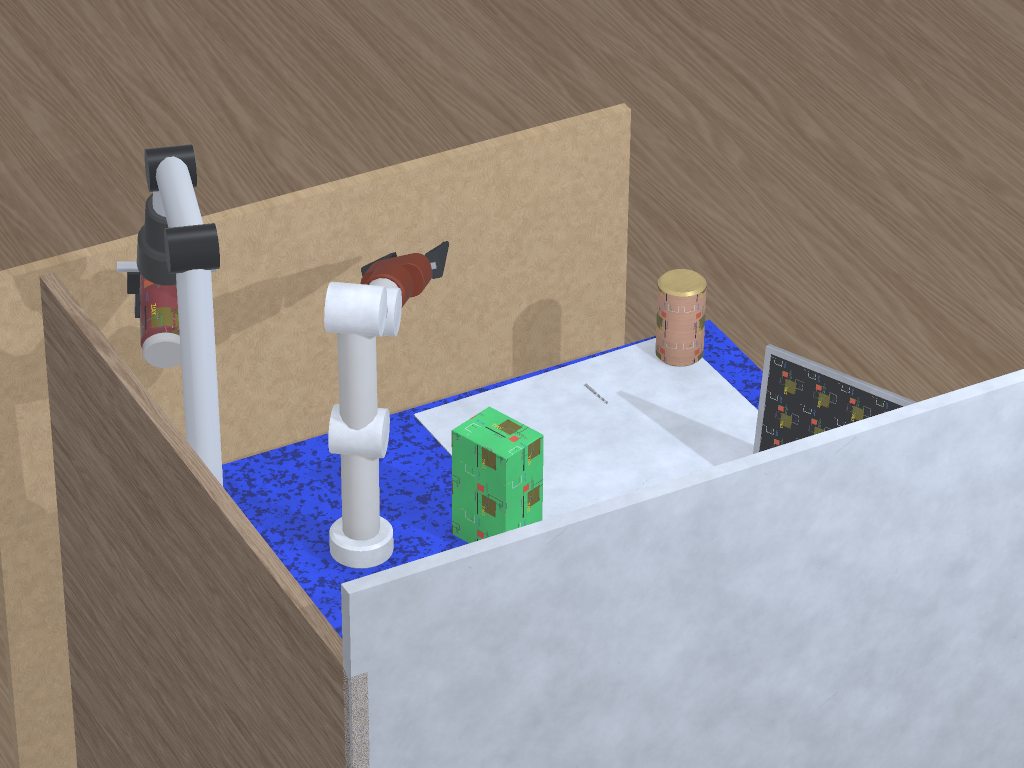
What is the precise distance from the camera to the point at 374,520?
15.836 feet

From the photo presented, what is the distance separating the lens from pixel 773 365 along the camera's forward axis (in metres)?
4.878

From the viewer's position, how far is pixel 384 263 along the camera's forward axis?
16.389 ft

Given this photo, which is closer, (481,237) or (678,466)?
(678,466)

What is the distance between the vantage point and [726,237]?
22.577 feet

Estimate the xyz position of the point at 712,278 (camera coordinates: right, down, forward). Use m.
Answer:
(0.356, -0.187, 6.771)

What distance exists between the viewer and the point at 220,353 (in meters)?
5.261

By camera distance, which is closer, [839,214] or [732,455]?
[732,455]

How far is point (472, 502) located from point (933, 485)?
0.703 m

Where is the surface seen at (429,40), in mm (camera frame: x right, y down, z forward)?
(-161, -672, 7460)

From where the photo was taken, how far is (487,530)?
484.7cm

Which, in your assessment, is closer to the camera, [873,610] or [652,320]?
[873,610]

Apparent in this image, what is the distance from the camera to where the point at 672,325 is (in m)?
5.175

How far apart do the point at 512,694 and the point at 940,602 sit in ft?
1.896

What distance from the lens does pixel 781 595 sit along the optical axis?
4362 millimetres

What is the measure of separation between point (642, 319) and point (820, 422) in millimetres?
1810

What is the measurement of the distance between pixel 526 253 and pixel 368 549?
75.4 centimetres
